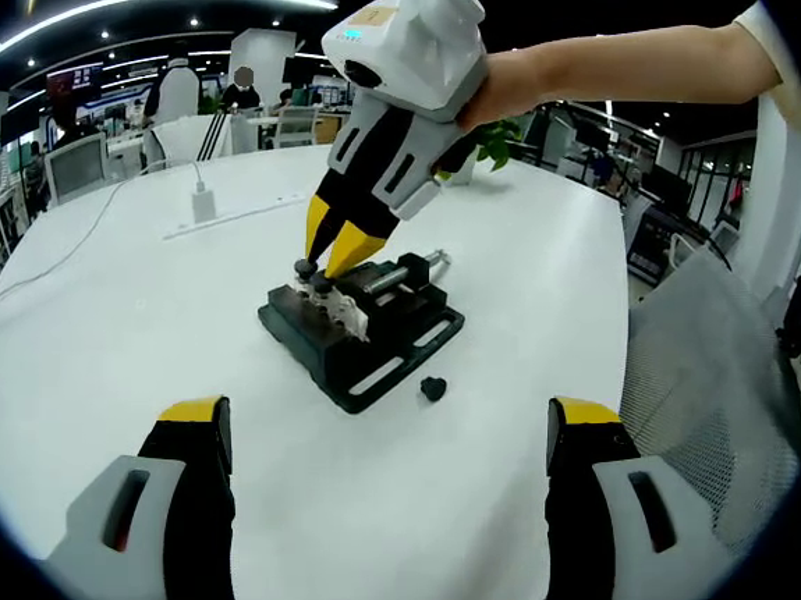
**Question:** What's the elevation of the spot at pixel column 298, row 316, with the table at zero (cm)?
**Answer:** around 4.4 centimetres

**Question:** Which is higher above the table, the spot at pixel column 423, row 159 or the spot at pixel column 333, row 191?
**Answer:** the spot at pixel column 423, row 159

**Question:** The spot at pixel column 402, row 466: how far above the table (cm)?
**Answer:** around 0.0 centimetres

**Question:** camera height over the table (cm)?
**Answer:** around 18.3 centimetres

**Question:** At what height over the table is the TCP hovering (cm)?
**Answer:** around 7.2 centimetres

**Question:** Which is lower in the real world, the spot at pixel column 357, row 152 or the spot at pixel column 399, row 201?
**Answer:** the spot at pixel column 399, row 201

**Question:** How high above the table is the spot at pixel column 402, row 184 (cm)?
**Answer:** around 14.0 centimetres

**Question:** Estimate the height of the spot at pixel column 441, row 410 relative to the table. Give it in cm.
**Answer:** around 0.0 centimetres

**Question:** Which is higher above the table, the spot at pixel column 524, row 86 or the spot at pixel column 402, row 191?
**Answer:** the spot at pixel column 524, row 86

